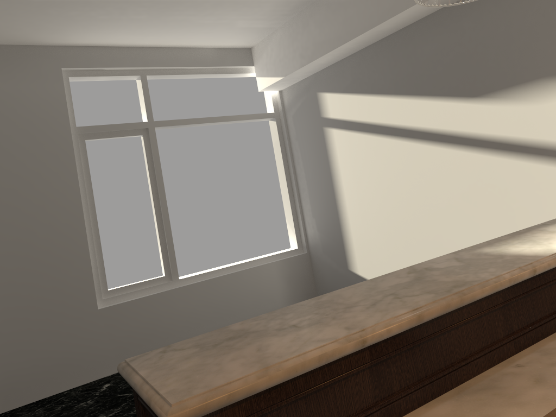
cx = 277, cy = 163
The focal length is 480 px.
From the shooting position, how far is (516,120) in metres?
3.19

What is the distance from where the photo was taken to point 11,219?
3992 millimetres

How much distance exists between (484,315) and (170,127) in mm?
4288

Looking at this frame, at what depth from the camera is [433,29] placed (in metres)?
3.67

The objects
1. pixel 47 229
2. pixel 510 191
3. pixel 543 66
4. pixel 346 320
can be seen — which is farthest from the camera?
pixel 47 229

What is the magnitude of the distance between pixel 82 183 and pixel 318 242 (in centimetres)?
253

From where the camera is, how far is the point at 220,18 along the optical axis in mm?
4394

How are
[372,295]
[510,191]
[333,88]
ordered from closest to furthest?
[372,295] < [510,191] < [333,88]

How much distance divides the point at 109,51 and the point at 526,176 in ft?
12.3

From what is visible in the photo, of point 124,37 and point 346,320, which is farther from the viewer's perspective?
point 124,37

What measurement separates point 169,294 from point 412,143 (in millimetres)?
2665

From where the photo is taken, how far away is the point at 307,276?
17.9 ft

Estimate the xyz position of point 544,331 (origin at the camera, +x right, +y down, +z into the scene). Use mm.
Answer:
(646, 407, 1160)

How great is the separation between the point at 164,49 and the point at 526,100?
3.41m

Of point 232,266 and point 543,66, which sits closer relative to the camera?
point 543,66

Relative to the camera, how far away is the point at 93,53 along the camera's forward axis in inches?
179

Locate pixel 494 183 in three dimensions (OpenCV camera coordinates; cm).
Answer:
(153, 15, 338)

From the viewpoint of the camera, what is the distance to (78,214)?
428 centimetres

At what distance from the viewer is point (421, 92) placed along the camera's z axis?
3847 mm

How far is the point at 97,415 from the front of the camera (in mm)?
3410

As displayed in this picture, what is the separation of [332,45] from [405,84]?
2.46 ft

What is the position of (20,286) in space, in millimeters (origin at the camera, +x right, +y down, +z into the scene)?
(-2128, 1022, 3959)

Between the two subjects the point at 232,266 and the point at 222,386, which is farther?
the point at 232,266
